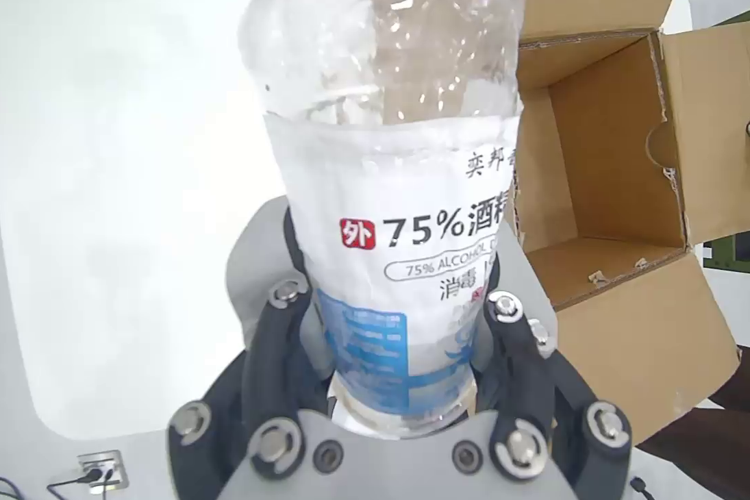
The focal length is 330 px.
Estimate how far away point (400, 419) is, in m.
0.101
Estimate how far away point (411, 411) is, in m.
0.100
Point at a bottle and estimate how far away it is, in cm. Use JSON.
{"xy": [386, 148], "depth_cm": 6.2}
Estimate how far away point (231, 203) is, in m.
0.355
